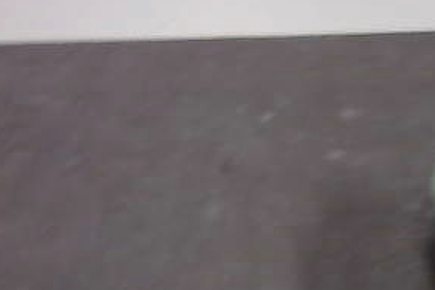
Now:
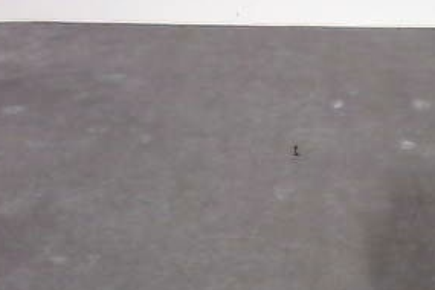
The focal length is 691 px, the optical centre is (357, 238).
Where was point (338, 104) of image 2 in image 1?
[265, 117]
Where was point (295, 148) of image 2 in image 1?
[224, 165]
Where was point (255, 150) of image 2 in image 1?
[185, 168]
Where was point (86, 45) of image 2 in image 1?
[7, 65]
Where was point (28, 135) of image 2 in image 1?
out of view
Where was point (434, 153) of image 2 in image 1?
[363, 163]
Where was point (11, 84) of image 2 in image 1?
out of view
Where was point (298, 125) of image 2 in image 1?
[228, 141]
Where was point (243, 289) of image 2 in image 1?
out of view
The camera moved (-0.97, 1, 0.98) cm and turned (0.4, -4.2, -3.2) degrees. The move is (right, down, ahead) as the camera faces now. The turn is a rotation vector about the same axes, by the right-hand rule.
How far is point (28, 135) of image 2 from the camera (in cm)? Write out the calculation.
Same point in image 1: out of view, so can't triangulate
Depth by eye ≈ 46.4 cm
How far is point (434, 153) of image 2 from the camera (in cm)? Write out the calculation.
Same point in image 1: (363, 163)
Lens distortion: small
With the camera's turn undone = (363, 163) rotated by (-0.4, 4.2, 3.2) degrees = (418, 169)
Parallax in x = 418 - 434 = -16 px
Pixels from centre = 418 - 357 = 61 px
Depth = (focal length * move right - pixels from centre * move ahead) / parallax = (691 * (-0.97) - 61 * 0.98) / (-16) = (-670.27 - 59.78) / (-16) = -730.05 / (-16) = 45.6 cm
